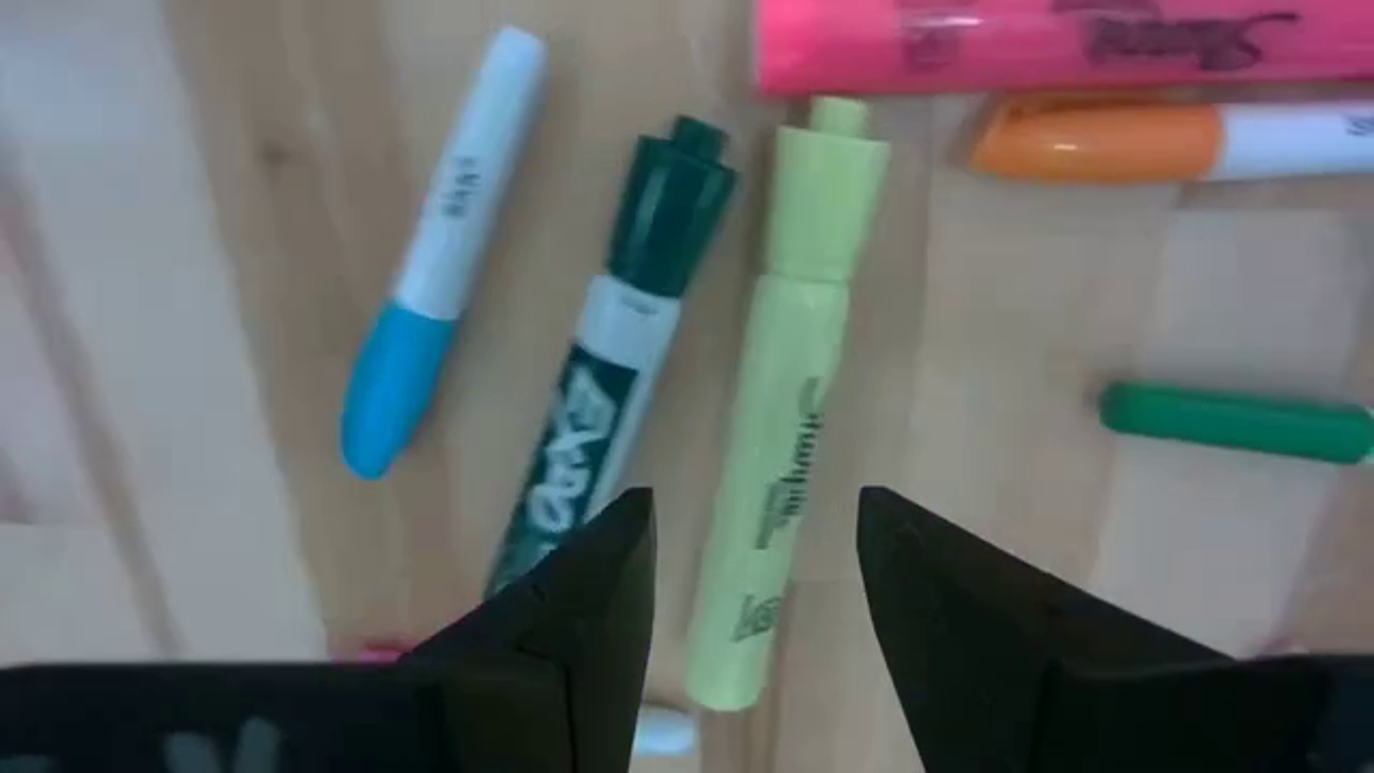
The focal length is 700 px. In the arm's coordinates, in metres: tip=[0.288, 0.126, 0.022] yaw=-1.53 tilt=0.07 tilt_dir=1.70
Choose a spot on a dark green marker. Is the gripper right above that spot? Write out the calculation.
Dark green marker: pixel (612, 409)
Where the gripper would land: (753, 455)
Offset right in the picture ≈ -0.026 m
Offset up in the picture ≈ 0.008 m
Picture right, in the arm's axes = (cos(yaw), sin(yaw)) = (cos(-1.53), sin(-1.53)) = (0.041, -0.999)
Picture up, in the arm's axes = (-sin(yaw), cos(yaw)) = (0.999, 0.041)
Move = offset right × picture right + offset up × picture up = -0.026 × (0.041, -0.999) + 0.008 × (0.999, 0.041) = (0.007, 0.026) m
New position = tip + move = (0.288, 0.126) + (0.007, 0.026) = (0.295, 0.152) m
Length of the move = √(0.007² + 0.026²) = 0.027 m
Lined up (within 0.02 m)? 0.027 ≥ 0.02, so no
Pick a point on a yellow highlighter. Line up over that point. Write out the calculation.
Yellow highlighter: pixel (784, 409)
Where the gripper would land: (753, 455)
Offset right in the picture ≈ 0.005 m
Offset up in the picture ≈ 0.009 m
Picture right, in the arm's axes = (cos(yaw), sin(yaw)) = (cos(-1.53), sin(-1.53)) = (0.041, -0.999)
Picture up, in the arm's axes = (-sin(yaw), cos(yaw)) = (0.999, 0.041)
Move = offset right × picture right + offset up × picture up = 0.005 × (0.041, -0.999) + 0.009 × (0.999, 0.041) = (0.009, -0.005) m
New position = tip + move = (0.288, 0.126) + (0.009, -0.005) = (0.297, 0.121) m
Length of the move = √(0.009² + (-0.005)²) = 0.010 m
Lined up before the move (within 0.02 m)? 0.010 < 0.02, so yes
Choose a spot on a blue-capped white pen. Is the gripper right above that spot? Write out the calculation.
Blue-capped white pen: pixel (441, 280)
Where the gripper would land: (753, 455)
Offset right in the picture ≈ -0.057 m
Offset up in the picture ≈ 0.030 m
Picture right, in the arm's axes = (cos(yaw), sin(yaw)) = (cos(-1.53), sin(-1.53)) = (0.041, -0.999)
Picture up, in the arm's axes = (-sin(yaw), cos(yaw)) = (0.999, 0.041)
Move = offset right × picture right + offset up × picture up = -0.057 × (0.041, -0.999) + 0.030 × (0.999, 0.041) = (0.028, 0.058) m
New position = tip + move = (0.288, 0.126) + (0.028, 0.058) = (0.316, 0.184) m
Length of the move = √(0.028² + 0.058²) = 0.064 m
Lined up (within 0.02 m)? 0.064 ≥ 0.02, so no
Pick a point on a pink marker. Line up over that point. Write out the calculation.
Pink marker: pixel (1055, 44)
Where the gripper would land: (753, 455)
Offset right in the picture ≈ 0.042 m
Offset up in the picture ≈ 0.067 m
Picture right, in the arm's axes = (cos(yaw), sin(yaw)) = (cos(-1.53), sin(-1.53)) = (0.041, -0.999)
Picture up, in the arm's axes = (-sin(yaw), cos(yaw)) = (0.999, 0.041)
Move = offset right × picture right + offset up × picture up = 0.042 × (0.041, -0.999) + 0.067 × (0.999, 0.041) = (0.069, -0.039) m
New position = tip + move = (0.288, 0.126) + (0.069, -0.039) = (0.357, 0.087) m
Length of the move = √(0.069² + (-0.039)²) = 0.079 m
Lined up before the move (within 0.02 m)? 0.079 ≥ 0.02, so no
